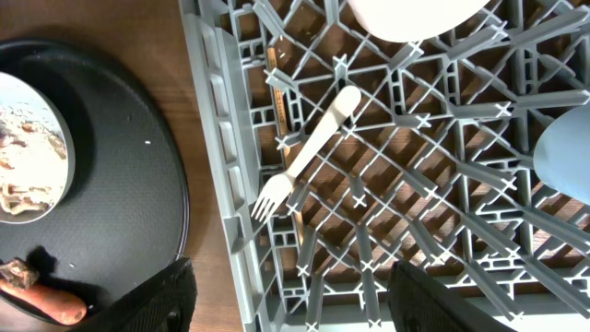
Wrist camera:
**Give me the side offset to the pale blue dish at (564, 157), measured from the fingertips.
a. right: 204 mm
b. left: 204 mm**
a

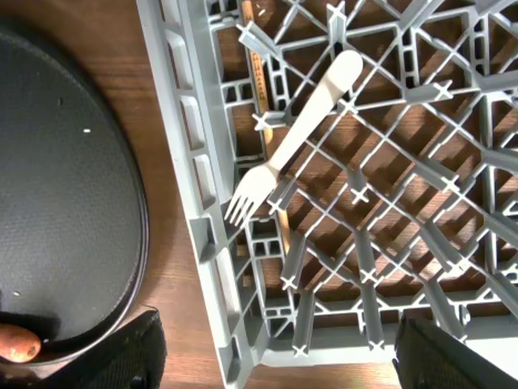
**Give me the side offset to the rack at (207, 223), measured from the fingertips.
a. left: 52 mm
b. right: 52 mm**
a

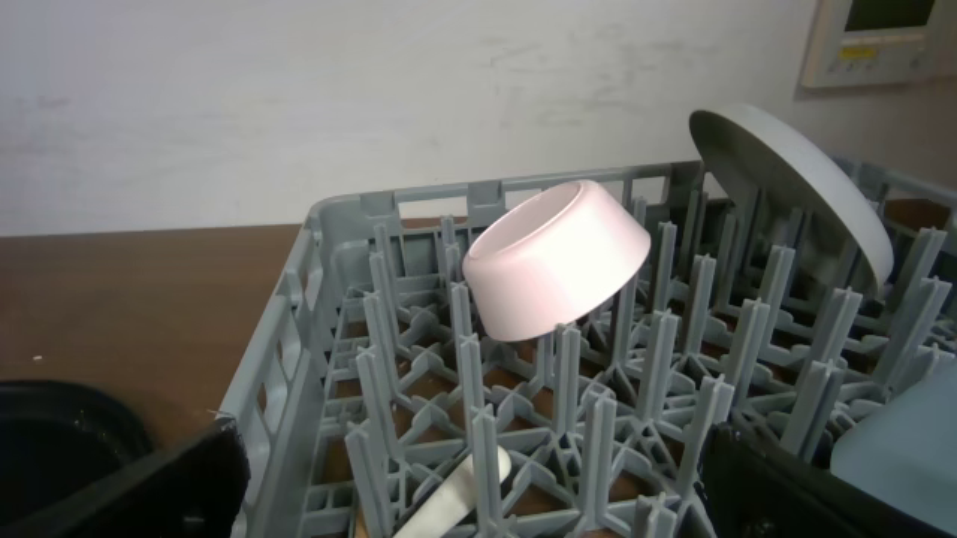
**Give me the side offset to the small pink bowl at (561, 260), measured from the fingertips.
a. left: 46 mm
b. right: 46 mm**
b

